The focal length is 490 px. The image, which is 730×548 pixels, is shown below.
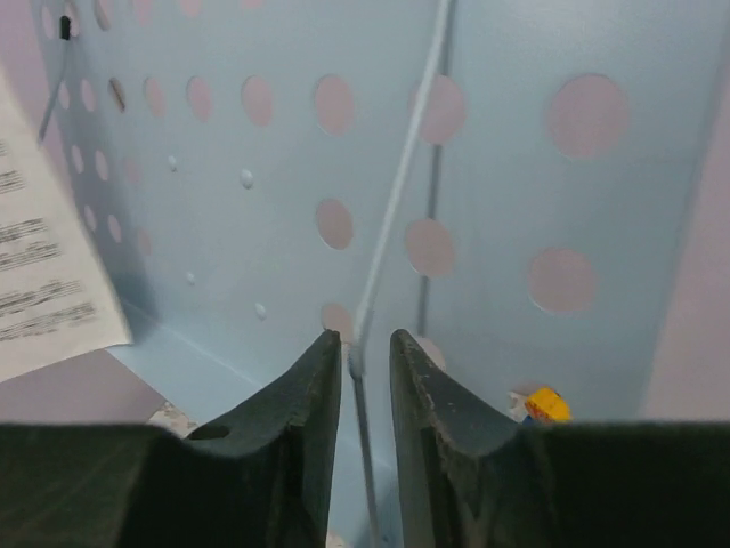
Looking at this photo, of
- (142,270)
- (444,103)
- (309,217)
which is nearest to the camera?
(444,103)

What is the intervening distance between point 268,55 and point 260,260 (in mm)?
87

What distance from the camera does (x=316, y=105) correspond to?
0.179 meters

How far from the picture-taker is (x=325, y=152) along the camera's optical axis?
7.15 inches

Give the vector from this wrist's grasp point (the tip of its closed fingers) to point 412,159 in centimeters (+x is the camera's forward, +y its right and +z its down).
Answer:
(0.7, 1.5, -5.6)

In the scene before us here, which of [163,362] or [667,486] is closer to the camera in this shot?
[667,486]

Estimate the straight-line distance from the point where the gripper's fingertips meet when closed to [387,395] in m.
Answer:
0.052

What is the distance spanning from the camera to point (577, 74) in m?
0.118

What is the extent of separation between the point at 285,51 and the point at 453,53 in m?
0.072

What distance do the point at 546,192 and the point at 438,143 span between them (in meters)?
0.037

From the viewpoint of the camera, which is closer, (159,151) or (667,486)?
(667,486)

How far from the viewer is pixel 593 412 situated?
0.447ft

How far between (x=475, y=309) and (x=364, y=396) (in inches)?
2.71

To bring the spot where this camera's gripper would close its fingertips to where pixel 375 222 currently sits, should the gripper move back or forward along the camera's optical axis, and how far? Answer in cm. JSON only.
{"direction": "forward", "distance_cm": 2.5}

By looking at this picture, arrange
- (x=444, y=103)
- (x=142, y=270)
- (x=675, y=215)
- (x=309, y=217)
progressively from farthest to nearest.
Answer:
(x=142, y=270) > (x=309, y=217) > (x=444, y=103) > (x=675, y=215)

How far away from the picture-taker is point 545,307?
13.9 cm

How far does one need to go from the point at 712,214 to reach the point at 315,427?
96 mm

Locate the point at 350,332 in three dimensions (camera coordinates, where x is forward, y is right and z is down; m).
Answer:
(0.196, -0.006, 0.023)

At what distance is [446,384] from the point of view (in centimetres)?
9.8

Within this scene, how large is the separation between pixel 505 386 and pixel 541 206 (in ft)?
0.191

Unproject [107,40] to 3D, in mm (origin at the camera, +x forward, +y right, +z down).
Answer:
(270, -141, -128)

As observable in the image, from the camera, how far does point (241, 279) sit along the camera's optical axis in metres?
0.241

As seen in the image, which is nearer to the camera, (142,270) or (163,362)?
(163,362)

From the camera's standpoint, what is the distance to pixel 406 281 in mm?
172

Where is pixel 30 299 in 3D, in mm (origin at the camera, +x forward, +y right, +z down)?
(275, -188, 14)

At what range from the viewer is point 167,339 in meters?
0.311

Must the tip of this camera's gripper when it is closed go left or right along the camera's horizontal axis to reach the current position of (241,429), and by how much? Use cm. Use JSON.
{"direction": "left", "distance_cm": 1.9}
